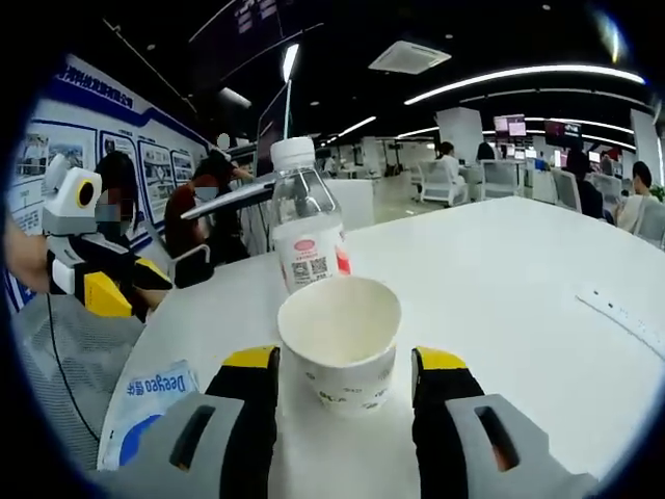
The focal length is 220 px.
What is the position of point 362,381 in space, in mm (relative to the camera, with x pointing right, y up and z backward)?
(10, -61, -92)

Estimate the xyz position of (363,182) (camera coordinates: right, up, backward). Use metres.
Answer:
(0.185, 0.626, -1.853)

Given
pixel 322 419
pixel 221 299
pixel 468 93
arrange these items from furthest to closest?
pixel 468 93 > pixel 221 299 > pixel 322 419

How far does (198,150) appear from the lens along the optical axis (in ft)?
12.366

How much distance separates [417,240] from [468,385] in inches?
14.32

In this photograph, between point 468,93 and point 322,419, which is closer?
point 322,419

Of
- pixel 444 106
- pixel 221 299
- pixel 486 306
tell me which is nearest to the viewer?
pixel 486 306

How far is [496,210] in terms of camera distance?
1.749 feet

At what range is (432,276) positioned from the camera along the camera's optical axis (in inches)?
11.03

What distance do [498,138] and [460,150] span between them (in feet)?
7.885

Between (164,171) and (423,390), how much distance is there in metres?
3.508

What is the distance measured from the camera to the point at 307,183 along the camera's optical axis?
0.145 metres

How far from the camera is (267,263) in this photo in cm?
41.3

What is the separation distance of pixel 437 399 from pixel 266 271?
361 mm

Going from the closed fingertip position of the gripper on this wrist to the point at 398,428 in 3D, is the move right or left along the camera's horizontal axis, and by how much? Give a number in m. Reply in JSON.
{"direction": "right", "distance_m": 0.026}

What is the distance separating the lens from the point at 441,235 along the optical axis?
414 millimetres

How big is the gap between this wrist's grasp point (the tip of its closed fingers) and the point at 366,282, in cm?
3.9

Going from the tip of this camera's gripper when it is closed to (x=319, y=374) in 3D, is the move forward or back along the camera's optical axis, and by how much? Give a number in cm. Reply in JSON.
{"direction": "back", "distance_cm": 3.6}

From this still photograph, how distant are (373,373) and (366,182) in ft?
6.266

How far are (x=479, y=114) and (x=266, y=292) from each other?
6.506m

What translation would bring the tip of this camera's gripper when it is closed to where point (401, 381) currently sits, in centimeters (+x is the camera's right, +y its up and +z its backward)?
(3.5, -4.3, -1.7)

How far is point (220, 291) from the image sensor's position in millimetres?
328

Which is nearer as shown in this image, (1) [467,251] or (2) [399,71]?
(1) [467,251]

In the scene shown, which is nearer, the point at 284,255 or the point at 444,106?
the point at 284,255

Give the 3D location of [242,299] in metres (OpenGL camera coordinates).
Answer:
(-0.147, -0.068, -0.295)

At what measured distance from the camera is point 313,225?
0.146 meters

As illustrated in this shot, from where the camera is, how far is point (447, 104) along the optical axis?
165.70 inches
